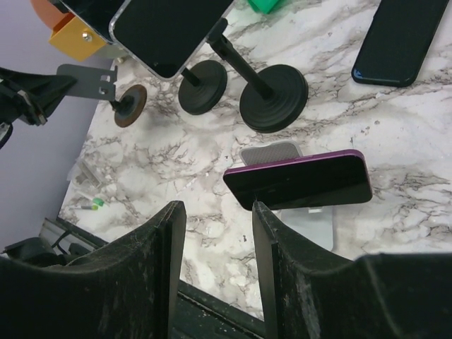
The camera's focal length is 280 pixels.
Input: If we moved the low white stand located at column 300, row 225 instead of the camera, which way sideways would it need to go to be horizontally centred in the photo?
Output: left
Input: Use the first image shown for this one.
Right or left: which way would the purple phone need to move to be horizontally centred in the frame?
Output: left
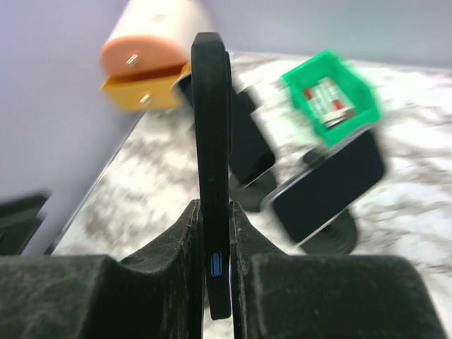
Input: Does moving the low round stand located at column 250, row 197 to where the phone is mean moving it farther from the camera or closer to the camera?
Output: closer
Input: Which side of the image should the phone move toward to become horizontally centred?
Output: left
